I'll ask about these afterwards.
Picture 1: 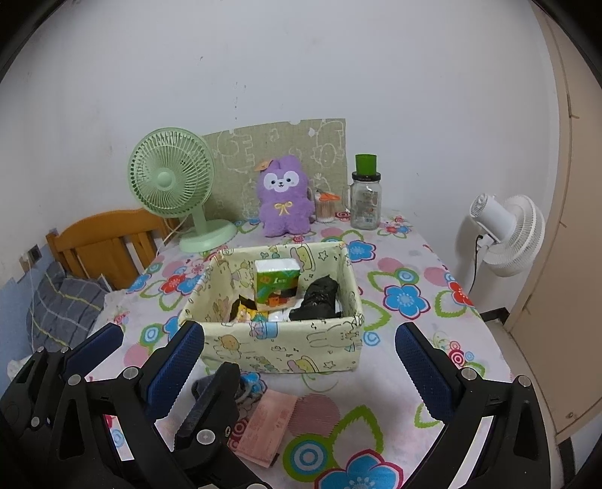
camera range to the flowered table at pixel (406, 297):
14 inches
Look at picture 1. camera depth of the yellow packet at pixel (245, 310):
11 inches
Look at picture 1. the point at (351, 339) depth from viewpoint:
9 inches
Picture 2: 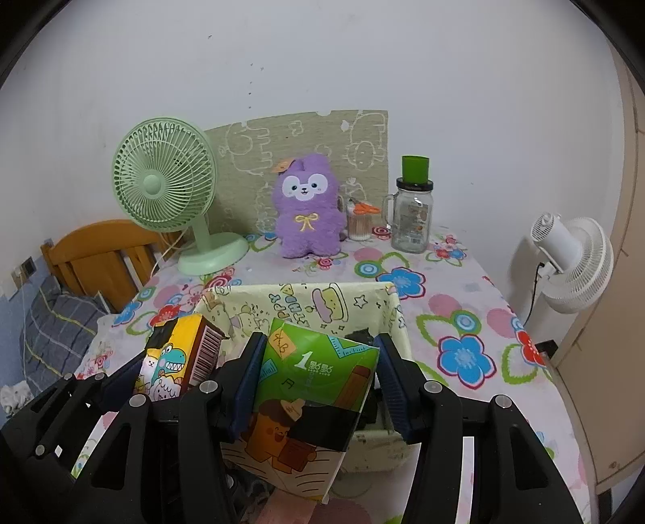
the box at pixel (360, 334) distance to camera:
9 inches
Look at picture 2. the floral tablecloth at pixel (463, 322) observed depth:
12 inches
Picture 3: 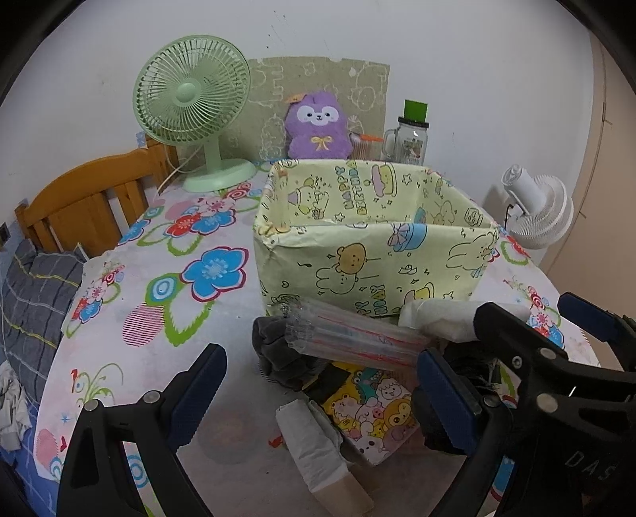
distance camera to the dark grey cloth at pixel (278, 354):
6 inches
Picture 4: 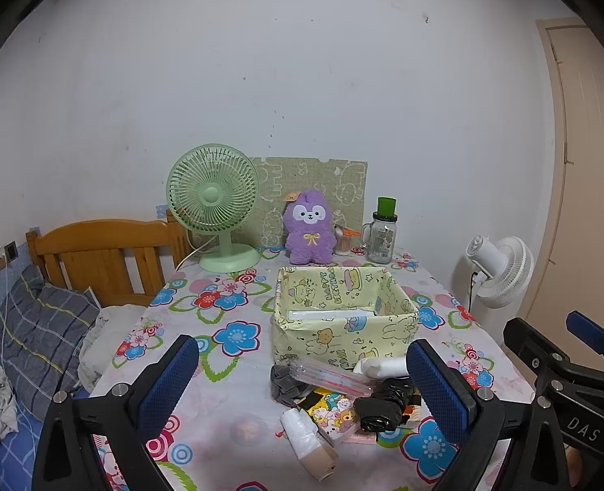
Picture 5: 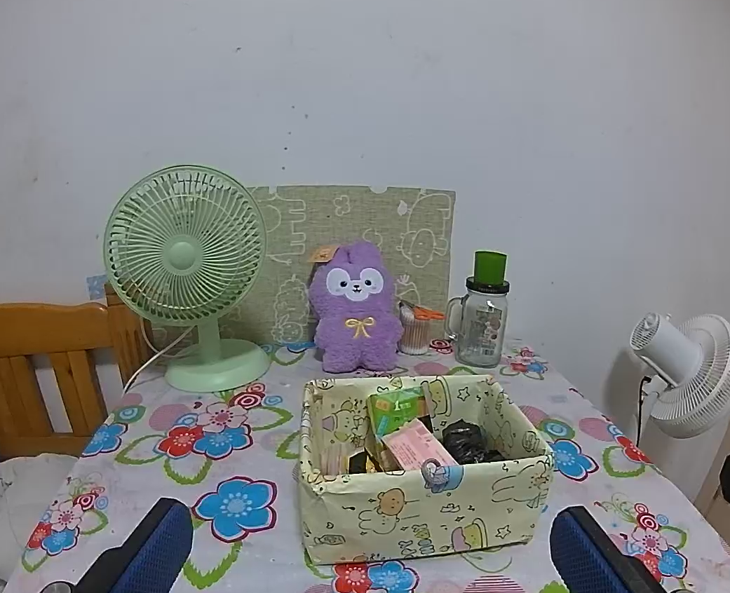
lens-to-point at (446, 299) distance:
32 inches
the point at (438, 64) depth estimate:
27 inches
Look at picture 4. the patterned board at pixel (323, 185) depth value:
30 inches
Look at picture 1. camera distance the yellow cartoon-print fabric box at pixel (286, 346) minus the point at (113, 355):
-2 inches
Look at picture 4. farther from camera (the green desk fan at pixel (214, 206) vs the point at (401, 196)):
The point at (401, 196)
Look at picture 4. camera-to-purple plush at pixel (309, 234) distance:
26 inches
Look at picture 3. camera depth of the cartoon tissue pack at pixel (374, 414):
5 inches
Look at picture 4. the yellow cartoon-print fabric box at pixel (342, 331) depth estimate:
12 inches
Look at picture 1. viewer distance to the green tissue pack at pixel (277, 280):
11 inches
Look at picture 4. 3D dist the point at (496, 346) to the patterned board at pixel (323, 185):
25 inches
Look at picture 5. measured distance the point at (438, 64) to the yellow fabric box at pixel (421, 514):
28 inches
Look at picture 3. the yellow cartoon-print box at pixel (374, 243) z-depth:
6 inches
